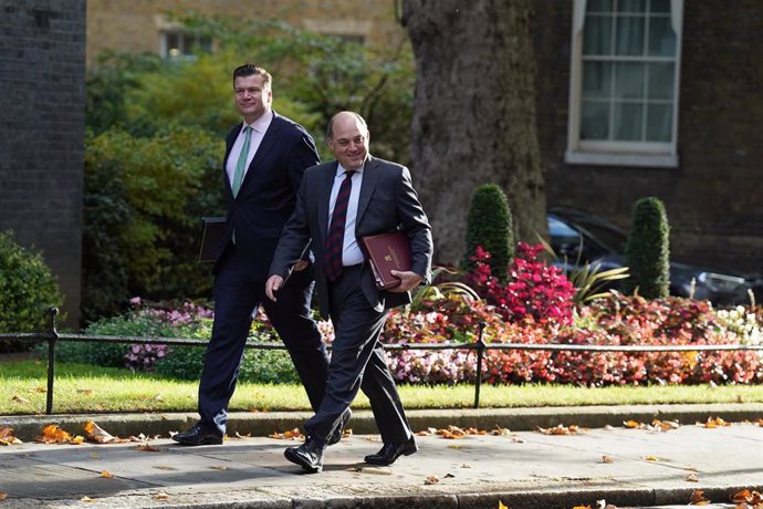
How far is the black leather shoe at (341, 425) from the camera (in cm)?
1559.3
